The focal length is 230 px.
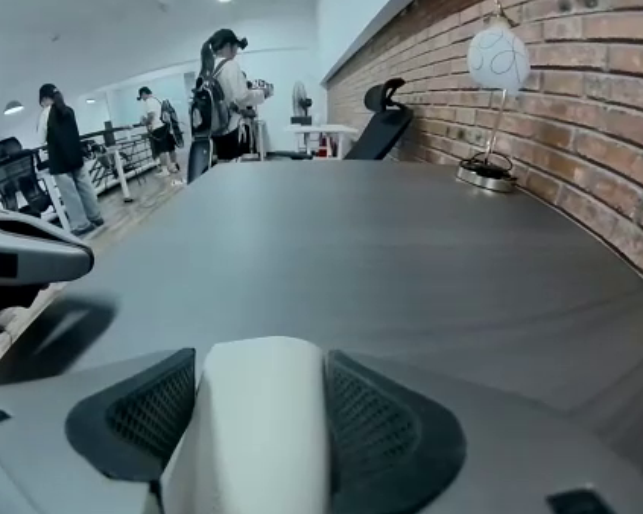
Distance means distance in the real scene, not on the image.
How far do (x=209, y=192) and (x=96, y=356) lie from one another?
350mm

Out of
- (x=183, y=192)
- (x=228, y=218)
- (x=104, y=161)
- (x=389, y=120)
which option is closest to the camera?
(x=228, y=218)

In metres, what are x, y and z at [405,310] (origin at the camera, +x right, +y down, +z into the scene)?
(0.064, 0.040, 0.175)

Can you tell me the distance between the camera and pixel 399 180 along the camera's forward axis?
1.584 ft

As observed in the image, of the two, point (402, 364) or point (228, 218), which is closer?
point (402, 364)

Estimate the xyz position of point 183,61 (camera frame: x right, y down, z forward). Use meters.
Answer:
(-2.469, -3.880, 3.053)

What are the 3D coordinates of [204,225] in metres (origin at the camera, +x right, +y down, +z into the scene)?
(-0.152, -0.041, 0.271)

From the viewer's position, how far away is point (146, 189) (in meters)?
2.754

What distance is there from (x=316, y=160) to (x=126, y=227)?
7.193ft

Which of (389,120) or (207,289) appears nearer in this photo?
(207,289)

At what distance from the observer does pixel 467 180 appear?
51.0 cm

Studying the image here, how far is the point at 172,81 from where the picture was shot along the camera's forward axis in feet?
10.650

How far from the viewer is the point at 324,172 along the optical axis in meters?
0.509

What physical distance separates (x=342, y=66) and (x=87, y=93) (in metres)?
5.600

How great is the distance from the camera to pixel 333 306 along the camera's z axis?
0.173m

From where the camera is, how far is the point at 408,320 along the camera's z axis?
0.167 m

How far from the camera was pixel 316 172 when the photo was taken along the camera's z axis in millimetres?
510

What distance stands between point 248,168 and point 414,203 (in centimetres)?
40.9

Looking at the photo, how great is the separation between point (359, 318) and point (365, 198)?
257 millimetres

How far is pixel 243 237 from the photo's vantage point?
0.820 feet

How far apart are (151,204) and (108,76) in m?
4.030

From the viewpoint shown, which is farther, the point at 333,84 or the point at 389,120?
the point at 333,84

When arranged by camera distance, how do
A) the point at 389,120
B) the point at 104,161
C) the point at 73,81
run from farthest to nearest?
the point at 73,81
the point at 104,161
the point at 389,120
